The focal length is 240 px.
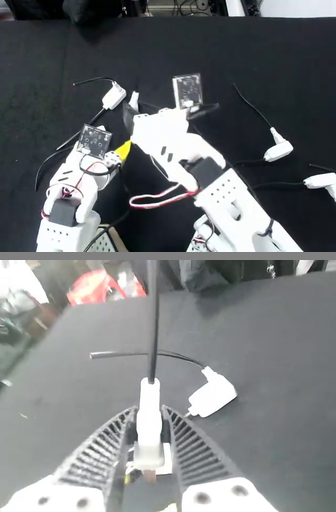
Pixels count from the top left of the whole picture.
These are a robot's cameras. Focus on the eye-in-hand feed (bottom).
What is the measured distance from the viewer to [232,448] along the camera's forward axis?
0.861 feet

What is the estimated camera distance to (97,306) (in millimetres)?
652

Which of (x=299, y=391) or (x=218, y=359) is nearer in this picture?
(x=299, y=391)

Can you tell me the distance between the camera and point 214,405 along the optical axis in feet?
0.926

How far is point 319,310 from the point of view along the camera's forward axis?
0.303 meters

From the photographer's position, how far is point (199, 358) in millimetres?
358

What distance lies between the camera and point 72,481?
81 mm

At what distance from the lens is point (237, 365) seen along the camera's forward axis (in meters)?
0.319

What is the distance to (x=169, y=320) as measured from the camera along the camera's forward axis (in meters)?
0.450

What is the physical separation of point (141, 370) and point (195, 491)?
13.05 inches

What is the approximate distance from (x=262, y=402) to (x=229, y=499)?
0.724ft

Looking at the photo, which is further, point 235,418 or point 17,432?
point 17,432

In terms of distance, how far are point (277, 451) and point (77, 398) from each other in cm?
35.4

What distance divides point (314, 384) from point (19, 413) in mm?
574

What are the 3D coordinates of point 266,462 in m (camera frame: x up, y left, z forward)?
(-0.078, -0.096, 0.241)

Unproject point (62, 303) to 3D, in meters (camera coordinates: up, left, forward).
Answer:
(0.807, 1.064, 2.314)

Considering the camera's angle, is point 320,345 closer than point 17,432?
Yes
